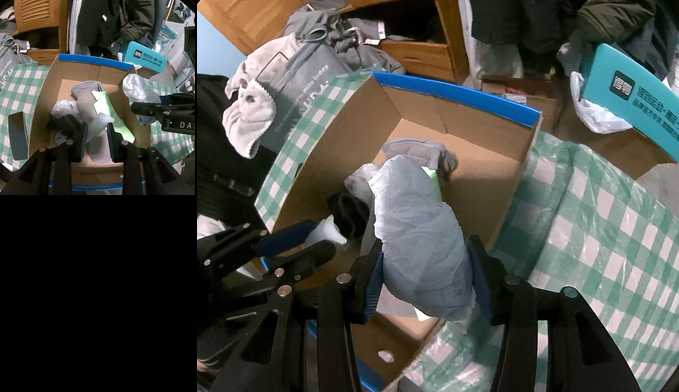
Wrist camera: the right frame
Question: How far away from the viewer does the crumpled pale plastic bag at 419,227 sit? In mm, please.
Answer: 92 mm

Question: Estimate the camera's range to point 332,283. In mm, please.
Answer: 70 mm

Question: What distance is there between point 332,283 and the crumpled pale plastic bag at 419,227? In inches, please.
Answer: 1.8 in

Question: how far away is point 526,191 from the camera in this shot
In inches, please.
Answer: 9.8 in

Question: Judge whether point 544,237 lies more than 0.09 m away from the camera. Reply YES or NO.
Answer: YES

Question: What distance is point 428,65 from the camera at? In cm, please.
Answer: 71.3 cm

